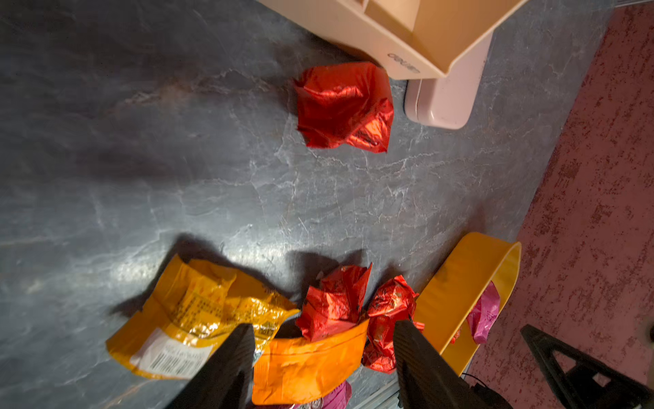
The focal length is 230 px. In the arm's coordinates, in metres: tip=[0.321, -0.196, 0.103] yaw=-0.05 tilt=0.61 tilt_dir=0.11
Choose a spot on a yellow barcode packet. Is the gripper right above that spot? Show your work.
Yellow barcode packet: at (205, 297)
Going straight down, the gripper lands at: (252, 237)
Gap right in the image ≈ -0.037 m
Gap up in the image ≈ -0.012 m
Image right, in the arm's axes = (cos(yaw), sin(yaw)) = (cos(-0.05), sin(-0.05)) = (0.999, -0.050)
Image up, in the arm's axes = (-sin(yaw), cos(yaw)) = (0.050, 0.999)
Move = gap right * image right + gap up * image up = -0.037 * (0.999, -0.050) + (-0.012) * (0.050, 0.999) = (-0.038, -0.010) m
Target = tip + move = (0.321, -0.196) + (-0.038, -0.010) = (0.283, -0.206) m
Distance to move = sqrt((-0.038)^2 + (-0.010)^2) = 0.039 m
Lined up (within 0.02 m)? 0.039 >= 0.02, so no
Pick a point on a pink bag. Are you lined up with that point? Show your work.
Pink bag: at (482, 317)
Going straight down, the gripper lands at: (252, 237)
Gap right in the image ≈ 0.328 m
Gap up in the image ≈ -0.216 m
Image right, in the arm's axes = (cos(yaw), sin(yaw)) = (cos(-0.05), sin(-0.05)) = (0.999, -0.050)
Image up, in the arm's axes = (-sin(yaw), cos(yaw)) = (0.050, 0.999)
Move = gap right * image right + gap up * image up = 0.328 * (0.999, -0.050) + (-0.216) * (0.050, 0.999) = (0.317, -0.232) m
Target = tip + move = (0.321, -0.196) + (0.317, -0.232) = (0.638, -0.428) m
Distance to move = sqrt(0.317^2 + (-0.232)^2) = 0.393 m
Lined up (within 0.02 m)? 0.393 >= 0.02, so no
